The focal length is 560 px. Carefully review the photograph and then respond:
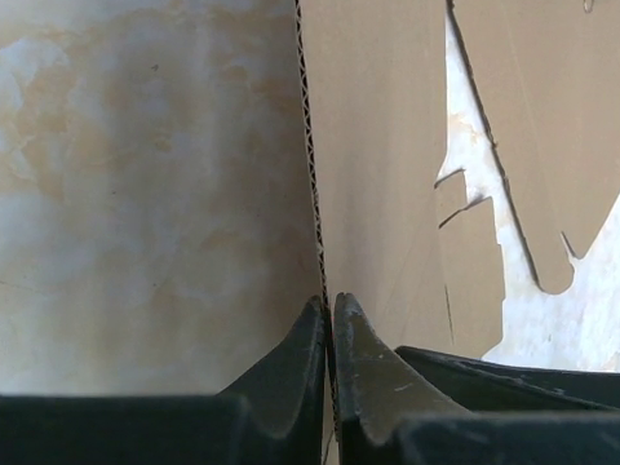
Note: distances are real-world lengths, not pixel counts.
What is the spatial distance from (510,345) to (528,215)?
0.111 m

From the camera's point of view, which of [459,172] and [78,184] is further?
[459,172]

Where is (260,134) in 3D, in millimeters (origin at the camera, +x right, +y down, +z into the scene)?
(-22, -43, 250)

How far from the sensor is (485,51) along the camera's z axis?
0.365m

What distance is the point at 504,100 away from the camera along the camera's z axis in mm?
393

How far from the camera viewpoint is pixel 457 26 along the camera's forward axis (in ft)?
1.110

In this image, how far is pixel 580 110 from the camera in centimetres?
48.1

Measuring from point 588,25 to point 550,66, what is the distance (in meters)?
0.079

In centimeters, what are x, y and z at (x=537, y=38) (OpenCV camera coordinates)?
(17.2, -14.6, 41.1)

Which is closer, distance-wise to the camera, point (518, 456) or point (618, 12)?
point (518, 456)

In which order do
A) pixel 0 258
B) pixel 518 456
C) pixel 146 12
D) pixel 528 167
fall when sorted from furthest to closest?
pixel 528 167 > pixel 146 12 > pixel 0 258 > pixel 518 456

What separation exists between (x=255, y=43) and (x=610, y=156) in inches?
17.74

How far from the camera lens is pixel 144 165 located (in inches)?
8.43

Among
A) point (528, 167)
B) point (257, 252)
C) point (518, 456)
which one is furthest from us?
point (528, 167)

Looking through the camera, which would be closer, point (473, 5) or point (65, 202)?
point (65, 202)

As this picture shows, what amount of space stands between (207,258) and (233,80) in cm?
7.6

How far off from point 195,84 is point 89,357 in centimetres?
11.2

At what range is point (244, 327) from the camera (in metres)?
0.260

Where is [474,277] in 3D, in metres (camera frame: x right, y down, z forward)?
(0.119, 0.032, 0.398)

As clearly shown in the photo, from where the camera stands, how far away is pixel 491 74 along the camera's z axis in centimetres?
37.4

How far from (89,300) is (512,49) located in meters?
0.327

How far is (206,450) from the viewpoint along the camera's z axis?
0.032m

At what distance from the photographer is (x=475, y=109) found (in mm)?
371
